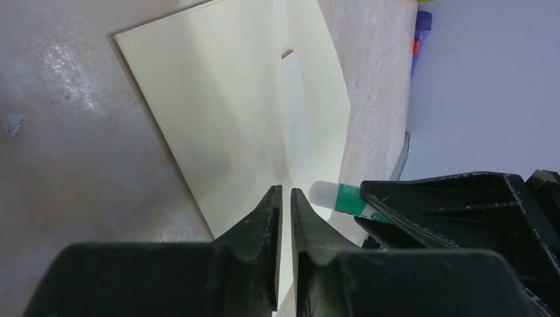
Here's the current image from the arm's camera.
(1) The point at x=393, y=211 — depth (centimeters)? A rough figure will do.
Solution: Depth: 17 centimeters.
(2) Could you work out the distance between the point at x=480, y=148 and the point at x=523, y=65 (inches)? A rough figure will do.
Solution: approx 8 inches
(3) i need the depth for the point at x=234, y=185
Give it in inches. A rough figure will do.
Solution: It's roughly 6 inches from the lens.
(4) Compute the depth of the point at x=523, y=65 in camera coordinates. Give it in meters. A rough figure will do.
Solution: About 0.58 meters.
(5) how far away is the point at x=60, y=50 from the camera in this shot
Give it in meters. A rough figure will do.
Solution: Roughly 0.08 meters from the viewpoint.
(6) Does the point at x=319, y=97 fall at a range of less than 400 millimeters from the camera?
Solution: yes
